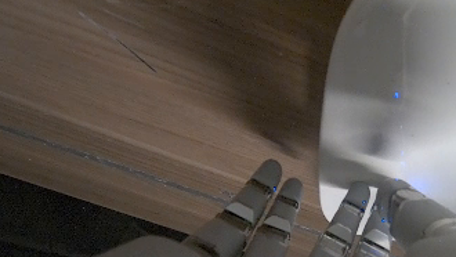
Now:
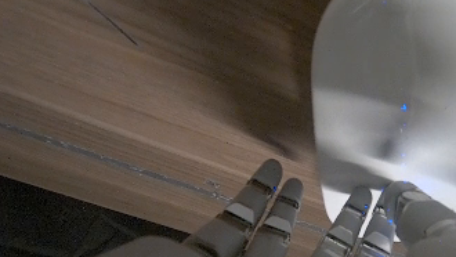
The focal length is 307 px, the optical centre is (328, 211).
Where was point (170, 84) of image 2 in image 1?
[186, 105]
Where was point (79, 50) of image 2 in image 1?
[111, 78]
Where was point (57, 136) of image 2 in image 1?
[92, 151]
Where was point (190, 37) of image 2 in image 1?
[200, 66]
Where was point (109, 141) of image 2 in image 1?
[137, 155]
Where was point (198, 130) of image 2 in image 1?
[211, 144]
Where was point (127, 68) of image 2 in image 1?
[150, 92]
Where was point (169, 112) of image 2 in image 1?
[186, 128]
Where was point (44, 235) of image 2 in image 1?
[80, 242]
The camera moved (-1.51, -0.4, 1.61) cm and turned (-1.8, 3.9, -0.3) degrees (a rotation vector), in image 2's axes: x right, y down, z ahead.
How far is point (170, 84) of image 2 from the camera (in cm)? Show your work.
In image 1: (186, 105)
Lens distortion: small, but non-square pixels can throw off triangulation
Depth ~ 16.2 cm
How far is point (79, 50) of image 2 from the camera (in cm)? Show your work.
In image 1: (111, 78)
Lens distortion: small, but non-square pixels can throw off triangulation
Depth ~ 15.7 cm
